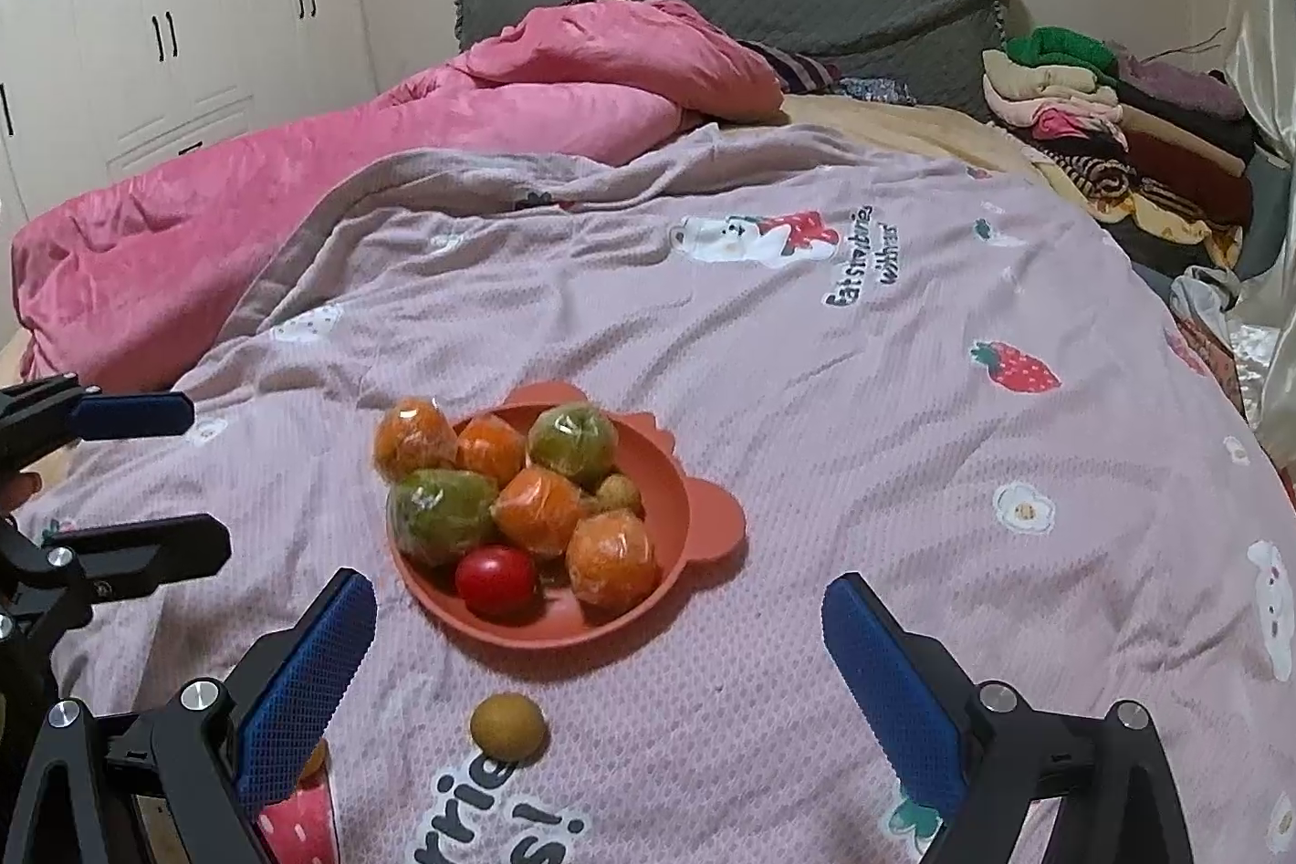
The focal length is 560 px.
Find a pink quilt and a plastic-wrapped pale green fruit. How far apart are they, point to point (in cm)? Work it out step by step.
Pink quilt: at (130, 276), depth ≈ 37.4 cm
Plastic-wrapped pale green fruit: at (439, 512), depth ≈ 22.5 cm
Difference across the image ≈ 40.9 cm
Depth difference = 37.4 - 22.5 = 14.9 cm
Total distance = √(difference across the image² + depth difference²) = √(40.9² + 14.9²) = 43.5 cm
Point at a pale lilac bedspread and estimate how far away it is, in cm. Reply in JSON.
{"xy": [935, 388], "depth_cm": 29.3}
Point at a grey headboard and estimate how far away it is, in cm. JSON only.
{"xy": [890, 9], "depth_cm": 128.8}
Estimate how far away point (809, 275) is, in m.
0.416
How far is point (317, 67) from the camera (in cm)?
205.9
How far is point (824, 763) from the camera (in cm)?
15.3
